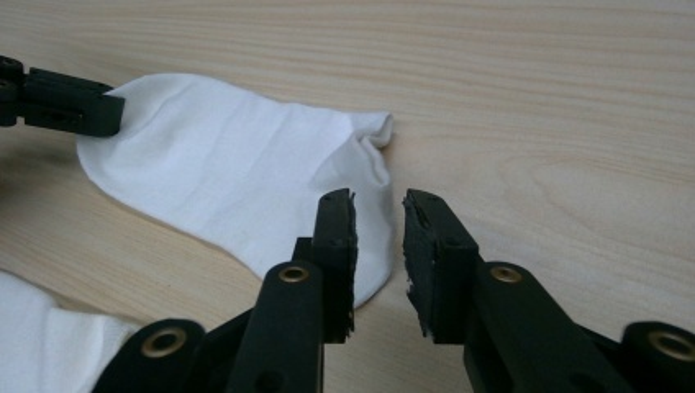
Prompt: Tell me how far into the scene pixel 415,372 sits, measured from the camera. No need to be exact.
Response: 12 centimetres

Prompt: Which is at less depth: pixel 287,49 or the sock seen at 220,172?
Response: the sock seen at 220,172

Prompt: Please determine how far apart pixel 600,41 and pixel 208,221 are. No need to be exact.
Response: 20 centimetres

Prompt: how far away is pixel 259,215 from the sock seen at 220,172
No need to be exact.
Response: 3 centimetres

Prompt: Compute the depth of pixel 259,215 in camera coordinates. No need to be exact.
Response: 16 centimetres

Prompt: Estimate how far from the lens pixel 208,221 is. No need to be exact.
Response: 16 centimetres

Prompt: How far is pixel 287,49 away from pixel 53,277? No need to be exact.
Response: 17 centimetres

Prompt: distance from camera to pixel 53,277? No need to be exact.
Response: 17 centimetres

